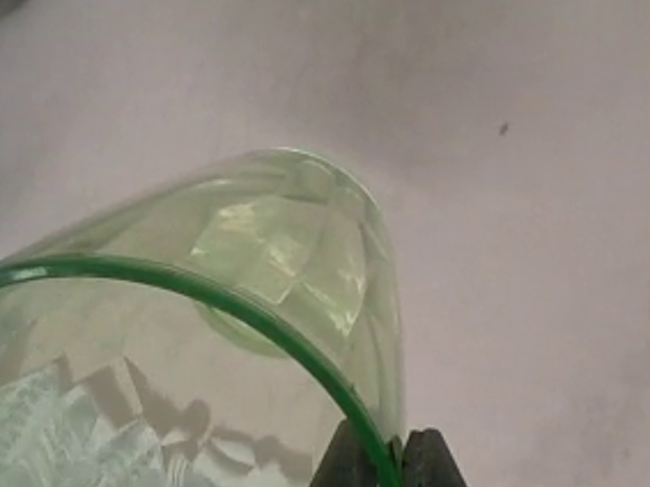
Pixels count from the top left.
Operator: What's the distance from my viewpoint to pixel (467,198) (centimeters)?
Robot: Close to 32.1 centimeters.
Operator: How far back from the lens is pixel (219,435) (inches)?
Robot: Close to 7.5 inches.
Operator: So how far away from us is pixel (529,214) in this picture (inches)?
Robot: I'd estimate 12.6 inches.
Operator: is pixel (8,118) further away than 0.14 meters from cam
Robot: yes
